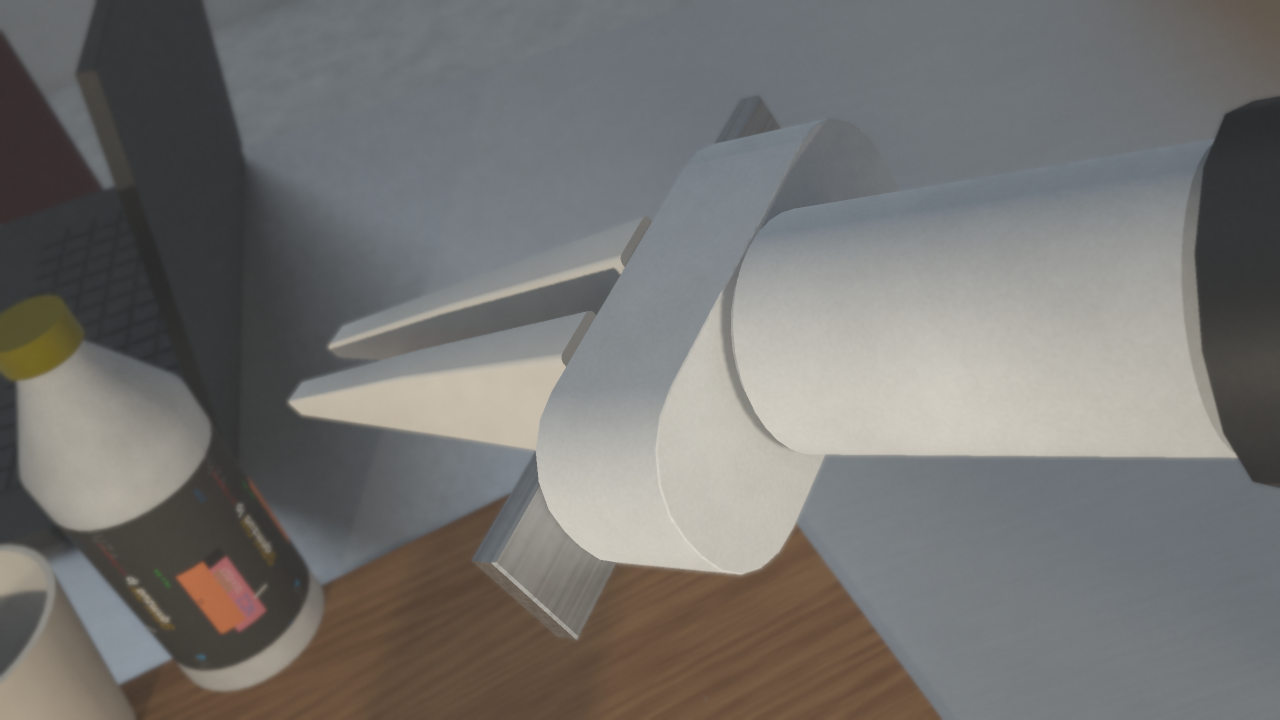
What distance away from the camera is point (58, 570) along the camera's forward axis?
0.60 m

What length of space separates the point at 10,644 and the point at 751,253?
441mm

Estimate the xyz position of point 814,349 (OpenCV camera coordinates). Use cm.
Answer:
(2.6, -0.2, 18.1)

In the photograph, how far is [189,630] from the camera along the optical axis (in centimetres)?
48.4

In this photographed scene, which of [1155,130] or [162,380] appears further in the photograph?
[1155,130]

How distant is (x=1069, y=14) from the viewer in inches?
29.32

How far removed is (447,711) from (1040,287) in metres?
0.37

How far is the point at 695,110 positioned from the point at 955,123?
166mm

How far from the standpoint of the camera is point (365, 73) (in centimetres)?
270.0

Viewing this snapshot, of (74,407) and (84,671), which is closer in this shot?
(74,407)

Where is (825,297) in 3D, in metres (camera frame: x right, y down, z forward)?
(0.027, -0.009, 0.180)

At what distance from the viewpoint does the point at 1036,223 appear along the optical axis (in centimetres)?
16.0

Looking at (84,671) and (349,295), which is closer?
(84,671)

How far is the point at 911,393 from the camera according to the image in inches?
6.81

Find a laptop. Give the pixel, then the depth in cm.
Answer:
(170,216), 56.8 cm

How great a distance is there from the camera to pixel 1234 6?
707 millimetres

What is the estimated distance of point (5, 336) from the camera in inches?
16.46

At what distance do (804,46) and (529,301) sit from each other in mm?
591
